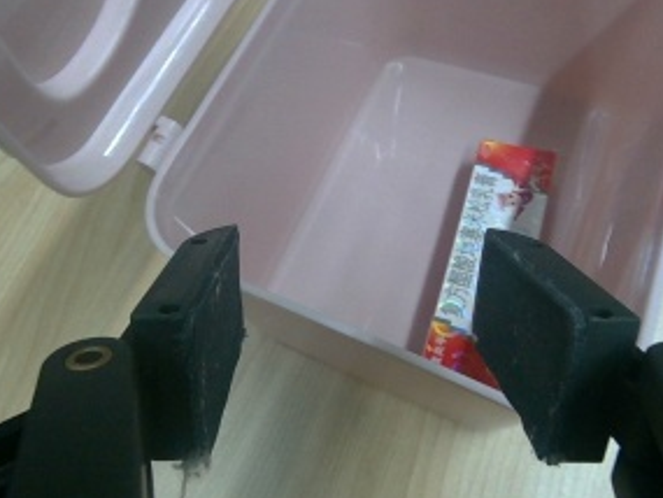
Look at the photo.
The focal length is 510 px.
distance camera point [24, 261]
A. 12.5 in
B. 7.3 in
A
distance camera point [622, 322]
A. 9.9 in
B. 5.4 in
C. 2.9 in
C
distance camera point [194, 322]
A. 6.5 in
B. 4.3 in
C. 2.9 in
C
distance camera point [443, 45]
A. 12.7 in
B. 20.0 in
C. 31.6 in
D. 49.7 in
A
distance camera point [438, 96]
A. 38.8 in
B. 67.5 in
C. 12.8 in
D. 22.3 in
C
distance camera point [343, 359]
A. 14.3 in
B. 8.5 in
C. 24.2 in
B
